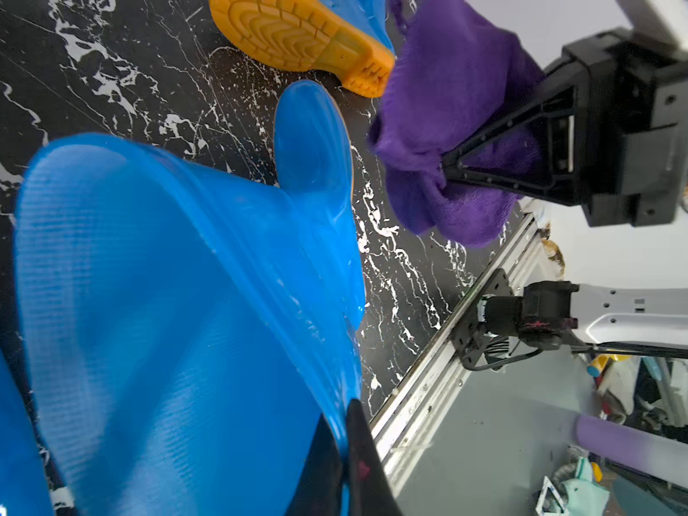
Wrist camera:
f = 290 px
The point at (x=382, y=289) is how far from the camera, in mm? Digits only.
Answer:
400
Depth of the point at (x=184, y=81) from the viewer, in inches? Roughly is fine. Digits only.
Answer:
11
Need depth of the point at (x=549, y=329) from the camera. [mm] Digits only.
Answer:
402
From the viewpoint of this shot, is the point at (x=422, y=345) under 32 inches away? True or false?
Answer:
True
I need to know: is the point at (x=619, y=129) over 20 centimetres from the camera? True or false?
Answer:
False
